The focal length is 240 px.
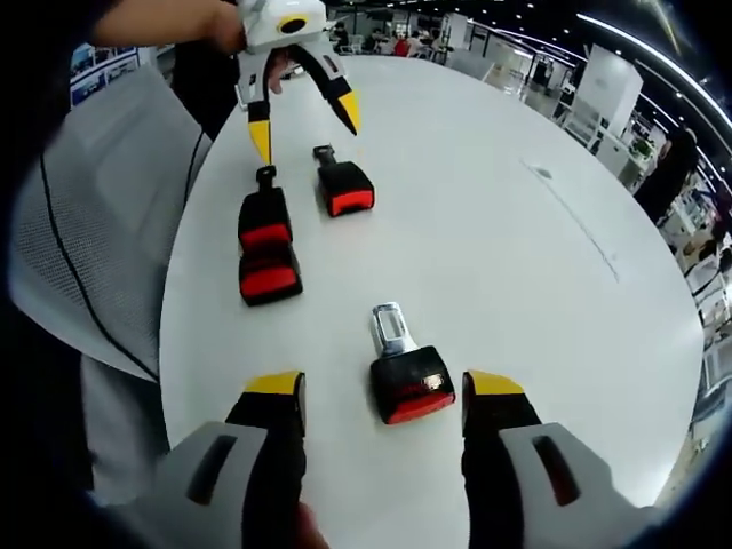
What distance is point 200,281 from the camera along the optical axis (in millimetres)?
198

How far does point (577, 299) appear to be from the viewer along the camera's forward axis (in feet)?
0.737

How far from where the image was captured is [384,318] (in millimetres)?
190

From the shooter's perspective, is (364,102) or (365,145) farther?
(364,102)

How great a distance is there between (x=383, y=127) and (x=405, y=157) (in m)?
0.122

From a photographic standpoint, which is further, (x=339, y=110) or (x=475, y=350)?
(x=339, y=110)

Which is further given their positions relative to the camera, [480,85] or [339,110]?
[480,85]

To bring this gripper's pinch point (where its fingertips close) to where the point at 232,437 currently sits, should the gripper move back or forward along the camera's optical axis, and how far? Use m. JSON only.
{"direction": "back", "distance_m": 0.073}

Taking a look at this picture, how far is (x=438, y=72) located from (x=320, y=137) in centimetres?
97.0

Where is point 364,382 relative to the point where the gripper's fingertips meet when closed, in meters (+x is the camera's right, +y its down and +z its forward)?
(-0.012, 0.020, 0.041)

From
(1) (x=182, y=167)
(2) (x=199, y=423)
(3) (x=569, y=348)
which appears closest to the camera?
(2) (x=199, y=423)

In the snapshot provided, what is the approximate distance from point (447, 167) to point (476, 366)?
0.979ft

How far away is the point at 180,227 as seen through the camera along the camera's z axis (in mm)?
237

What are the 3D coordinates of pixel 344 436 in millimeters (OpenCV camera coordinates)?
(-21, 116, 142)

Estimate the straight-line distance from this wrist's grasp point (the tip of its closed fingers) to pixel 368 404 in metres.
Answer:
0.047

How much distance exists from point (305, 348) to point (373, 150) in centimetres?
31.3

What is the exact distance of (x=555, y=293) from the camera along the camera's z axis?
8.92 inches

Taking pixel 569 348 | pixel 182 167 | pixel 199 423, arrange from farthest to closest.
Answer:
pixel 182 167 → pixel 569 348 → pixel 199 423

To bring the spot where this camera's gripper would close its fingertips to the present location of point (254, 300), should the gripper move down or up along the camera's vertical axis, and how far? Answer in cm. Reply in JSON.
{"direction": "up", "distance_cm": 3.9}

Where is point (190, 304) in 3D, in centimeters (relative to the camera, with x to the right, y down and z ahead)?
(-17.8, 3.2, 18.3)

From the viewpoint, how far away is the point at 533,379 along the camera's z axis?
0.170 metres

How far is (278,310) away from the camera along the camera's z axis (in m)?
0.192

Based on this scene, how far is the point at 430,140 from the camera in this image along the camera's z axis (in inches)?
15.74

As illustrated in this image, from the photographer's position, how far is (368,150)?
352 millimetres

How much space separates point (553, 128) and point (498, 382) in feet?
3.618

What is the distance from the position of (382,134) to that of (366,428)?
43.9cm

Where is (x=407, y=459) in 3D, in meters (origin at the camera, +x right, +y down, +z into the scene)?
(0.023, 0.133, 0.134)
